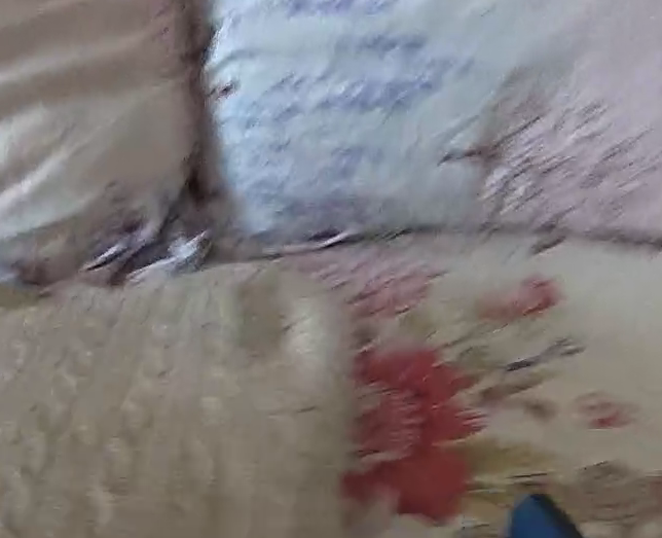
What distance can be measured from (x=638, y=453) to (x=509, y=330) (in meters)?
0.099

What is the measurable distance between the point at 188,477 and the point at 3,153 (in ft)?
0.862

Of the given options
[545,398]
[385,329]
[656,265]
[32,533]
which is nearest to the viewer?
[32,533]

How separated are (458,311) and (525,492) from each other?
12.4 centimetres

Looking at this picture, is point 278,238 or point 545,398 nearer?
point 545,398

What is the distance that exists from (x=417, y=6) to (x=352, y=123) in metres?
0.079

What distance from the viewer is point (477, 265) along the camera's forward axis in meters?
0.368

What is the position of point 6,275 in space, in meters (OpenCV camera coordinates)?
(-0.205, 0.001, 0.365)

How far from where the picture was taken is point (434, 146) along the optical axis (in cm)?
36.0

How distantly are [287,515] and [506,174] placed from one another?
263 mm

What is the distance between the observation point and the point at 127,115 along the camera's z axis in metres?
0.365

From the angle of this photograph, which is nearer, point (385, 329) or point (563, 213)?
point (385, 329)

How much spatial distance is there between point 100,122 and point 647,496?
34.7 cm

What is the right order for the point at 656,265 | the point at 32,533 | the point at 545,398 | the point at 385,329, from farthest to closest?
the point at 656,265
the point at 385,329
the point at 545,398
the point at 32,533

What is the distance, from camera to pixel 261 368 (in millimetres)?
223

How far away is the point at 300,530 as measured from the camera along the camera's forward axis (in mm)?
160

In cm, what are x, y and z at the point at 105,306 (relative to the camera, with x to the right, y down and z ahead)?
(-10.1, 1.6, 27.1)

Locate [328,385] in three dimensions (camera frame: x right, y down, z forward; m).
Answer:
(-0.001, 0.039, 0.210)

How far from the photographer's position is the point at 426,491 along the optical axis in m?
0.228

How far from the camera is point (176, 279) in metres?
0.294

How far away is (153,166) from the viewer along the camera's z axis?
1.235ft

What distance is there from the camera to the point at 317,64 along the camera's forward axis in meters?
0.352

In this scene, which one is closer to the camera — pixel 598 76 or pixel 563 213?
pixel 598 76
